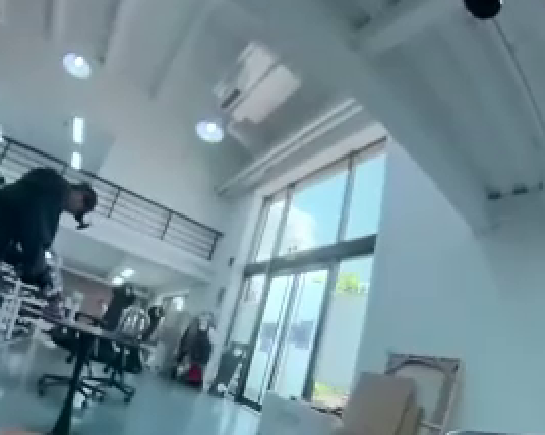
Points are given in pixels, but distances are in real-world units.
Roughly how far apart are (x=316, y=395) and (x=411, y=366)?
1463mm

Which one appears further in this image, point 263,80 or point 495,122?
point 263,80

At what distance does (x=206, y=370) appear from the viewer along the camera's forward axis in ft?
15.50

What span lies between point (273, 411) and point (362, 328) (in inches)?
52.26

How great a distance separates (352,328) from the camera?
3.54m

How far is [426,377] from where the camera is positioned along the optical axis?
89.93 inches

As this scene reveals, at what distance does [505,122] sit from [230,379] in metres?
4.68

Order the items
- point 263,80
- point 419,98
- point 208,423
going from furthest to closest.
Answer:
1. point 263,80
2. point 208,423
3. point 419,98

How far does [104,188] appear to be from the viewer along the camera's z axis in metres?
5.36

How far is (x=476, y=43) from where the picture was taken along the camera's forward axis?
5.134 feet

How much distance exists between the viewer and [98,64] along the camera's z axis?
498.0 centimetres

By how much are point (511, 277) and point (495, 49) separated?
1.74 m

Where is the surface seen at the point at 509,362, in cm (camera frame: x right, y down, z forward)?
(185.4, 100.0, 188.9)

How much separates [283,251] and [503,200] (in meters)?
3.39

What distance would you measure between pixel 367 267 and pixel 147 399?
123.78 inches

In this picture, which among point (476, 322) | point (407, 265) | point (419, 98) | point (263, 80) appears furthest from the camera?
point (263, 80)

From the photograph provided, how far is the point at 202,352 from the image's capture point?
4813 millimetres

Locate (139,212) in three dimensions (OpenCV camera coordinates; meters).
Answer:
(-2.501, -0.169, 5.614)

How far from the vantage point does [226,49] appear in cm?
442.9

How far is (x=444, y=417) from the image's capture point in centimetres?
192.5

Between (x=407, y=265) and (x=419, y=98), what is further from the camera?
(x=407, y=265)

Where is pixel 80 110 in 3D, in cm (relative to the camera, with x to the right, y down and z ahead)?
(-330.1, -203.6, 496.5)

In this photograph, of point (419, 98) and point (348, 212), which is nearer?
point (419, 98)
